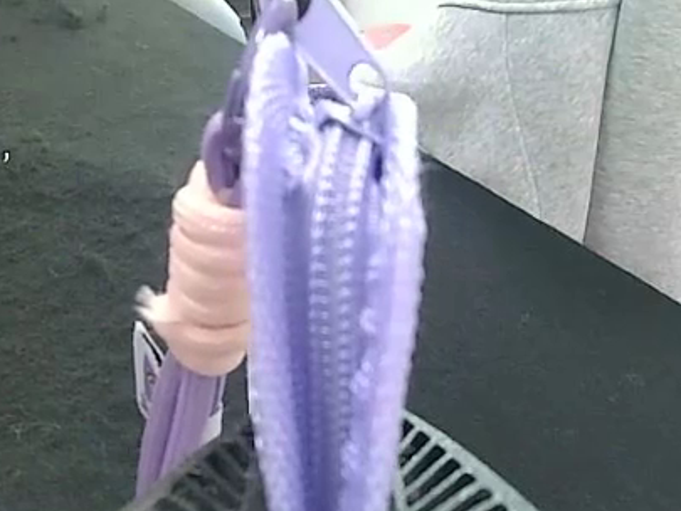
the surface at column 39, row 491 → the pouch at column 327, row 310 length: 22 centimeters.
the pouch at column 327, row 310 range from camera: 11 centimeters.
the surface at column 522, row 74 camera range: 50 centimeters.
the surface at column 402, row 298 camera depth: 10 centimeters.
